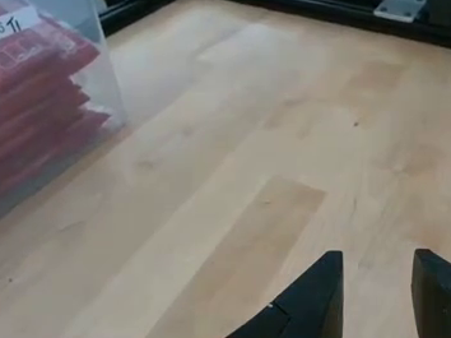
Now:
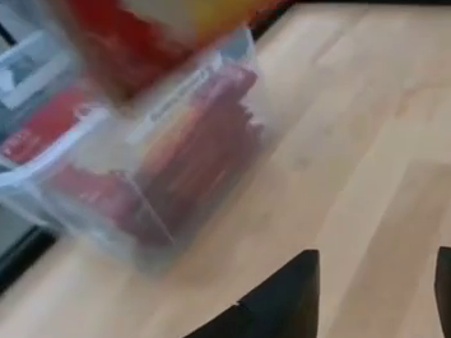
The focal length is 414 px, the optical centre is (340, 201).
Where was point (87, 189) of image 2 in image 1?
out of view
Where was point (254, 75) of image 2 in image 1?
[94, 50]
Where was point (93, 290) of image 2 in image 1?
out of view
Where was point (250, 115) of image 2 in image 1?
[85, 98]
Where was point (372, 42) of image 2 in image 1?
[261, 47]
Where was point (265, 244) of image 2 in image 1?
[68, 258]
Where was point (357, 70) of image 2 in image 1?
[237, 73]
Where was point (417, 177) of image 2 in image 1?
[274, 198]
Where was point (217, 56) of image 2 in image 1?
[28, 12]
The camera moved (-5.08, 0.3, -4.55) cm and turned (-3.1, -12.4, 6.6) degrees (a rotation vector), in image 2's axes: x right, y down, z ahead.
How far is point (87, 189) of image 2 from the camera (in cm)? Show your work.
Same point in image 1: out of view, so can't triangulate
Depth by eye ≈ 26.9 cm
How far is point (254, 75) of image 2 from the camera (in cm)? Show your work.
Same point in image 1: (94, 50)
Lens distortion: small
Corrected for the turn = (94, 50) rotated by (3.1, 12.4, -6.6) degrees = (185, 63)
Disparity in x = 185 − 254 = -69 px
Pixels from centre = 185 − 340 = -155 px
Depth = (focal length × move right − pixels from centre × move ahead) ÷ disparity = (414 × (-5.08) − (-155) × (-4.55)) ÷ (-69) = (-2103.12 − 705.25) ÷ (-69) = -2808.37 ÷ (-69) = 40.7 cm
